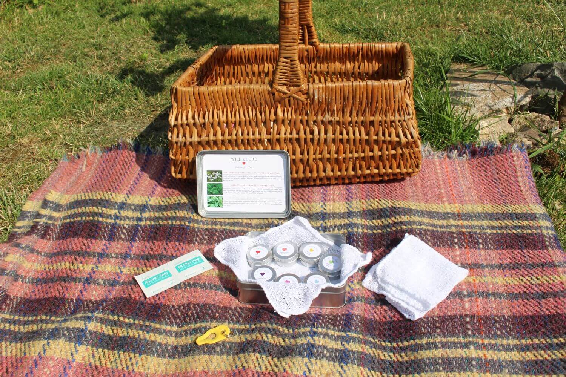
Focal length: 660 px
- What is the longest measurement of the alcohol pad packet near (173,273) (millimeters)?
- roughly 106 millimeters
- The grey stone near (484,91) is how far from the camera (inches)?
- roughly 56.4 inches
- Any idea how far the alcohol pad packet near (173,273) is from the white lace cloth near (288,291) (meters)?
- roughly 0.188 meters
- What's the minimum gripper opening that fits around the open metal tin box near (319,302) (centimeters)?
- roughly 14.9 centimeters
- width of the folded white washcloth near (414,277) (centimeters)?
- roughly 12.1 centimeters
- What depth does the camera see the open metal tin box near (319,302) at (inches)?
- roughly 36.2 inches
